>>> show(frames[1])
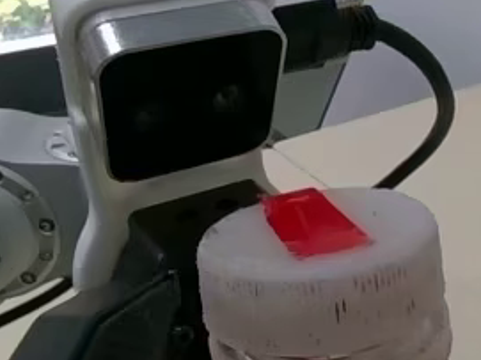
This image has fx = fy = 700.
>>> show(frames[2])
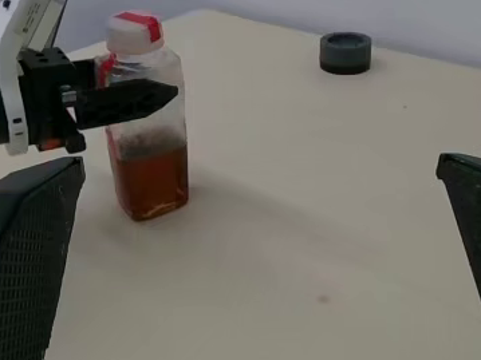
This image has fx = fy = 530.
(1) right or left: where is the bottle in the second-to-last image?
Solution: right
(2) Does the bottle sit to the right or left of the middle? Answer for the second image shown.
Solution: left
